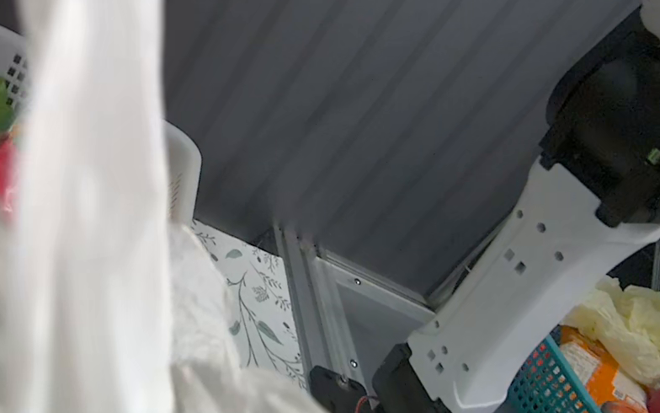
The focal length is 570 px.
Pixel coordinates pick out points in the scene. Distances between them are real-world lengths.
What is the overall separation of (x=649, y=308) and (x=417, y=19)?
1.660 feet

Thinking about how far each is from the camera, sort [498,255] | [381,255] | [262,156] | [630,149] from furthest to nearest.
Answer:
[381,255], [262,156], [498,255], [630,149]

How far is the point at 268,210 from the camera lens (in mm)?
775

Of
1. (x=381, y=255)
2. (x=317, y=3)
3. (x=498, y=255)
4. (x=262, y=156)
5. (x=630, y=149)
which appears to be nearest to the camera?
(x=630, y=149)

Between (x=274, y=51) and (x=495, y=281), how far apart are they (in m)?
0.34

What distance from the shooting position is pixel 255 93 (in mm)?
668

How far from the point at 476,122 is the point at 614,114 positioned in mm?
397

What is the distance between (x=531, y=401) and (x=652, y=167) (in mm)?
544

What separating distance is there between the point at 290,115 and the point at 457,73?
201mm

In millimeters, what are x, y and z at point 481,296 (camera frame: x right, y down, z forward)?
(99, 56, 448)

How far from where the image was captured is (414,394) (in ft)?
1.63

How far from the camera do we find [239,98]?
2.188ft

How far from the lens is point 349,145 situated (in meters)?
0.74

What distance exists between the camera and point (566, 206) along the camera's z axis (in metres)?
0.39

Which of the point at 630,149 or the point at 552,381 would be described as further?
the point at 552,381

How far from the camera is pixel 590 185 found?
0.38 meters

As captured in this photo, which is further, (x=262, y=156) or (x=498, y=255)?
(x=262, y=156)

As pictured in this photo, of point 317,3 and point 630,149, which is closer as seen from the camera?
point 630,149

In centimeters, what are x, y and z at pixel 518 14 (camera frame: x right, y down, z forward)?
(20.3, -20.5, 68.4)

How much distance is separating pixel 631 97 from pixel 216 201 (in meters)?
0.50

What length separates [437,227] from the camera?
84.8cm

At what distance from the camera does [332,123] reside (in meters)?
0.71

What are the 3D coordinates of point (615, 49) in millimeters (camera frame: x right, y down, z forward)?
(161, -89, 373)
